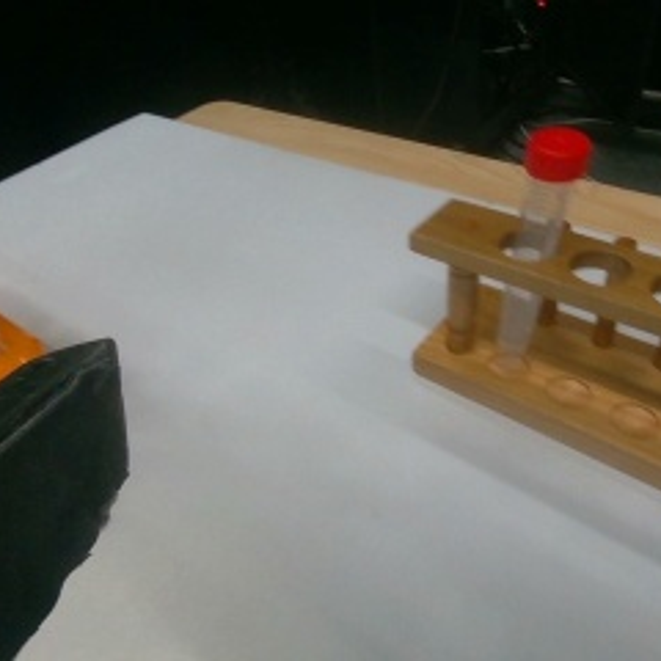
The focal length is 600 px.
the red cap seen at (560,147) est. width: 2 cm
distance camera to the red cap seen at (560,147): 20 cm
